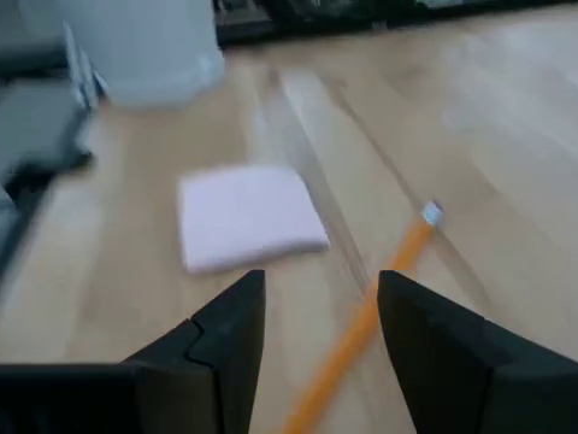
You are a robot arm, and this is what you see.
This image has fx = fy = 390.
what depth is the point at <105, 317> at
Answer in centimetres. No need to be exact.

18 centimetres.

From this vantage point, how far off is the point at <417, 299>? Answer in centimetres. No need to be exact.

8 centimetres.

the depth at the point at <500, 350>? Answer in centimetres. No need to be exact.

6 centimetres.

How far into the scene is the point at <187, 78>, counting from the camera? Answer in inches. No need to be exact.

14 inches.

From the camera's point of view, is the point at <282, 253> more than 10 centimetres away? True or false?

True.

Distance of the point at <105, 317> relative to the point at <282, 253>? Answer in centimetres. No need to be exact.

9 centimetres.

